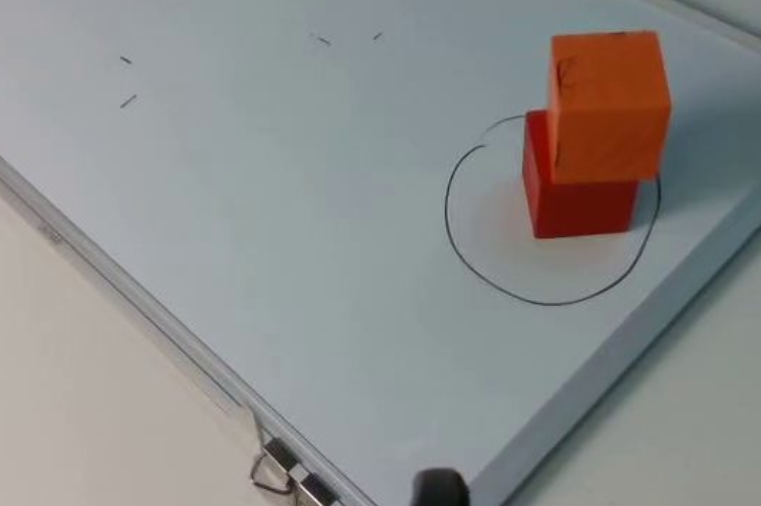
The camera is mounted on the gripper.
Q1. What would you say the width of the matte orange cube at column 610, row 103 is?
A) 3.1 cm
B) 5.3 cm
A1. B)

